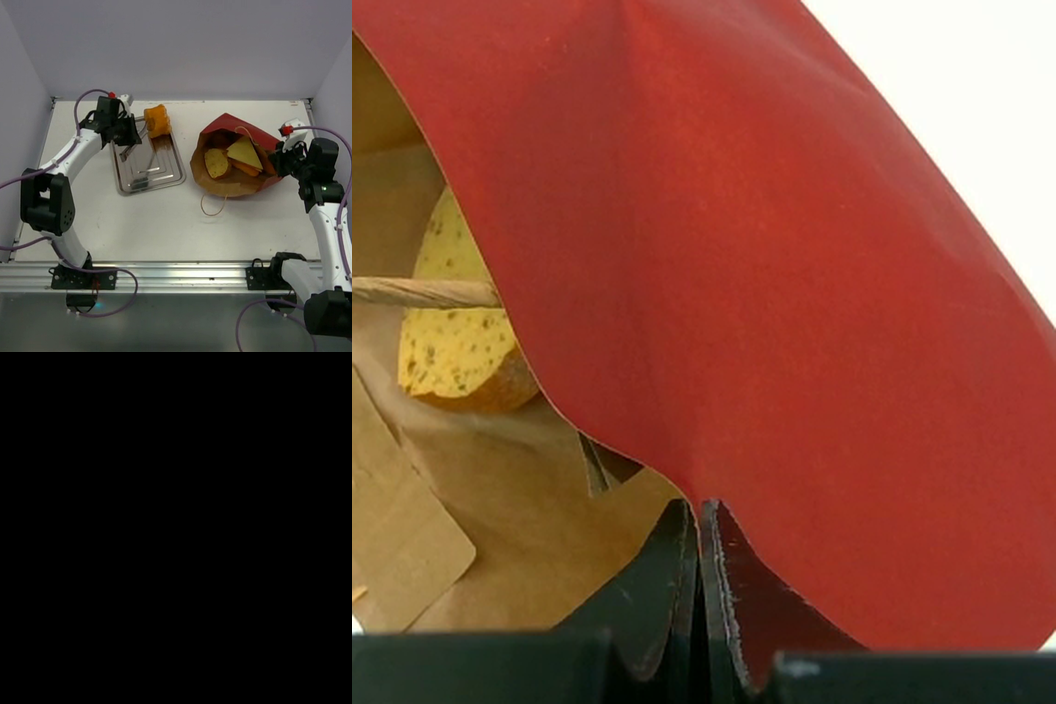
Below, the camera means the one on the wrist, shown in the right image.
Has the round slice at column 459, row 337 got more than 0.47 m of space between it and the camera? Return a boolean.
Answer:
false
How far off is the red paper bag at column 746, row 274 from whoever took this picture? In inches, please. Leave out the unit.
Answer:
6.6
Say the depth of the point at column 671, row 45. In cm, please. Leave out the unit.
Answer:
17.9
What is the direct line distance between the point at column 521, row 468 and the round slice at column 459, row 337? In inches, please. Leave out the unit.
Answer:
2.4
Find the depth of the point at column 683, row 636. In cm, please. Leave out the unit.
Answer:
8.0
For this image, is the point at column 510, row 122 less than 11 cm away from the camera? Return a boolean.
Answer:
false
